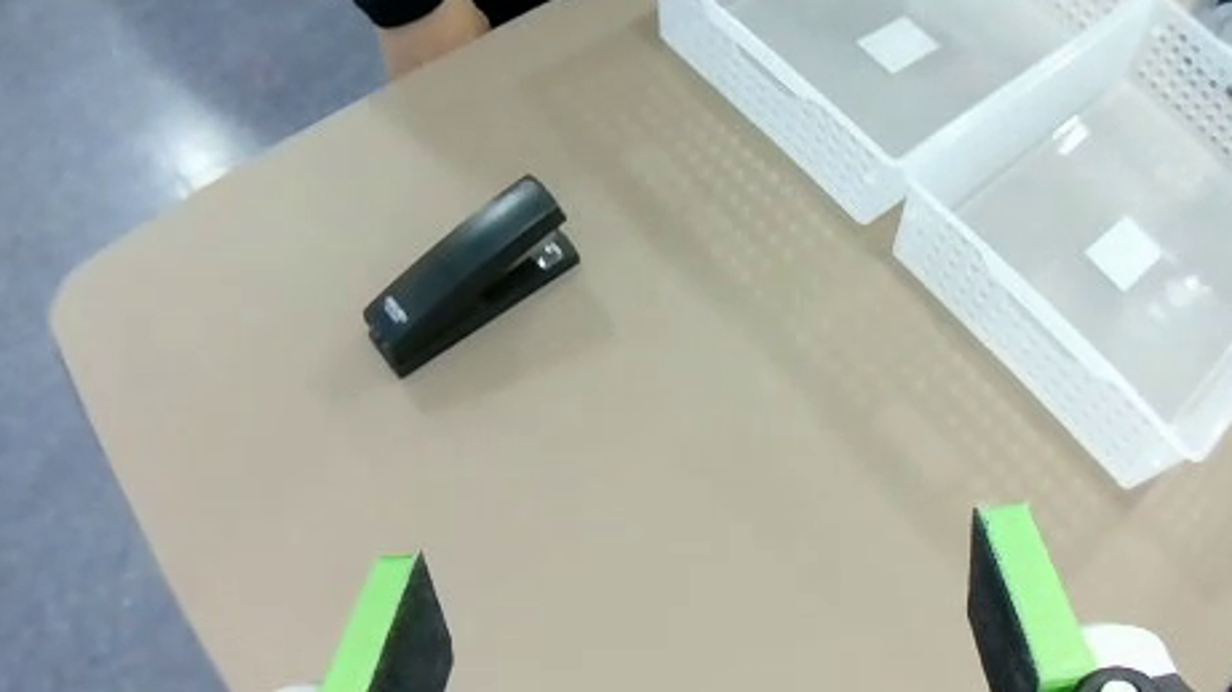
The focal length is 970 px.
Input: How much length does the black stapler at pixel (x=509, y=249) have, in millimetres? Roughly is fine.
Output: about 116 millimetres
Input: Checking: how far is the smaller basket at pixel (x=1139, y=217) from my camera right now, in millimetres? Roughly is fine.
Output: about 573 millimetres
